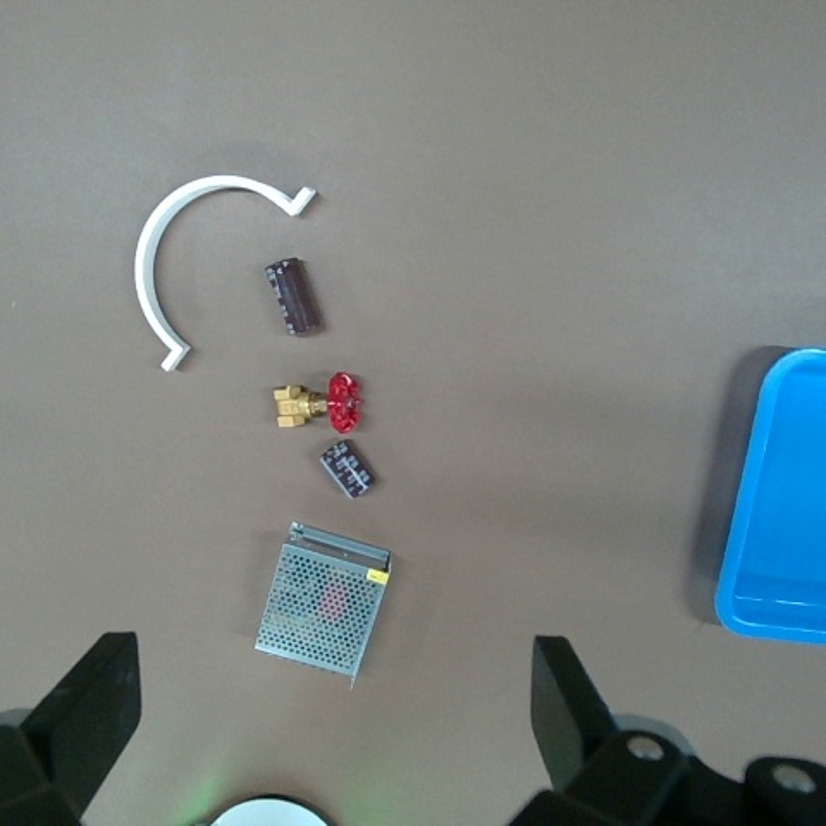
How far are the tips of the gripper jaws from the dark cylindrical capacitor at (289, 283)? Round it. roughly 44 centimeters
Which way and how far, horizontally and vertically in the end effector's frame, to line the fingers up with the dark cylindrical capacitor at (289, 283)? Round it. left 6 centimeters and up 14 centimeters
